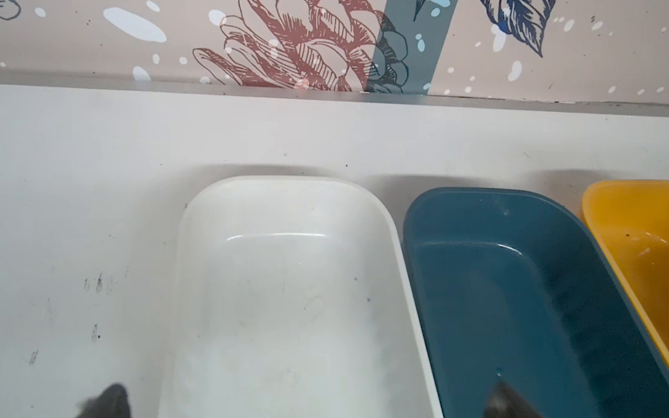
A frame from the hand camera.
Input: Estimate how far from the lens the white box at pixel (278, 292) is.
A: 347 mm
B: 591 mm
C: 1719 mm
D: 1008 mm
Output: A
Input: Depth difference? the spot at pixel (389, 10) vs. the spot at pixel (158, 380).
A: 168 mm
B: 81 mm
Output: A
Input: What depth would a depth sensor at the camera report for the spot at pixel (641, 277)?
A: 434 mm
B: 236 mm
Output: A
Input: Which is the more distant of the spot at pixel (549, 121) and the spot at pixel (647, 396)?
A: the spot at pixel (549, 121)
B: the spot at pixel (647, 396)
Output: A
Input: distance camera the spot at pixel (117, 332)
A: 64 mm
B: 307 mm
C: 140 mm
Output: B
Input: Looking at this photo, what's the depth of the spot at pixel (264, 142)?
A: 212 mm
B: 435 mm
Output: B
